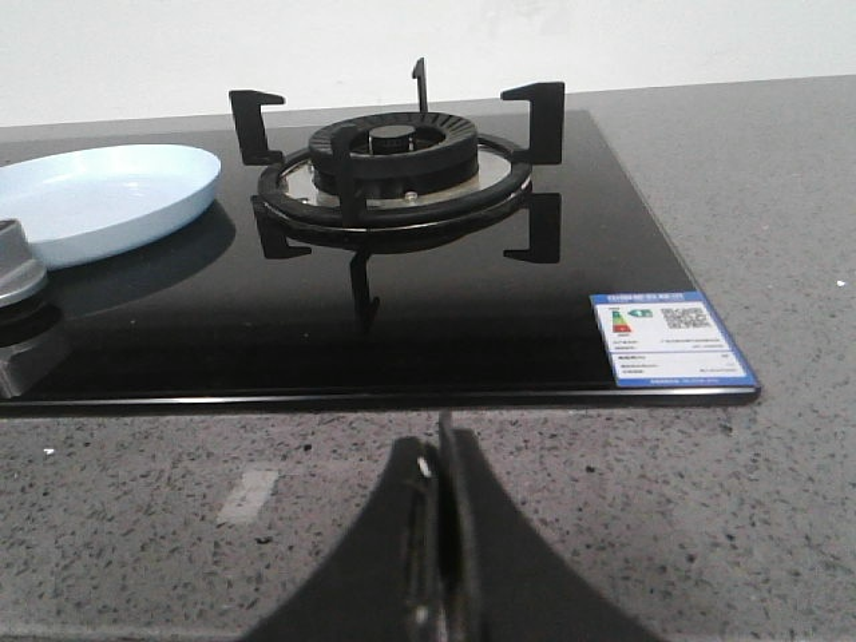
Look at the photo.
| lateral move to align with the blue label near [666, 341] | right: 3.5 in |
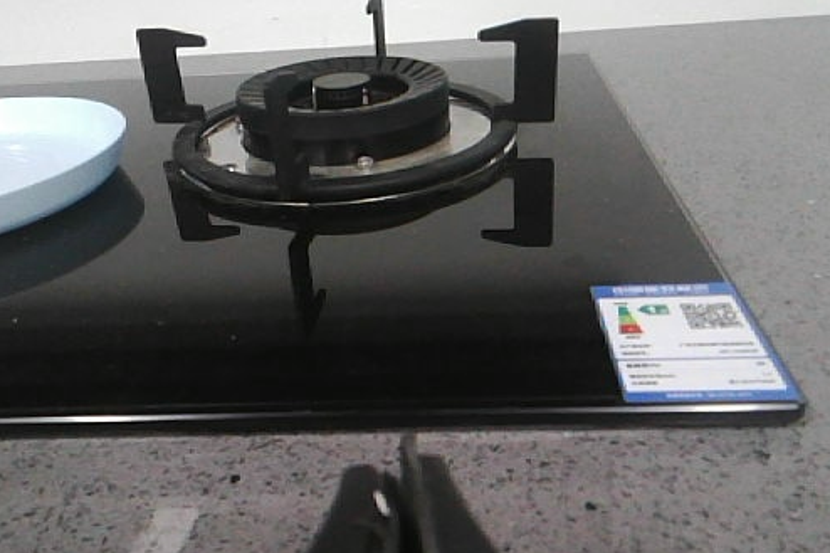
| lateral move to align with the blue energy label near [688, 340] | right: 3.5 in |
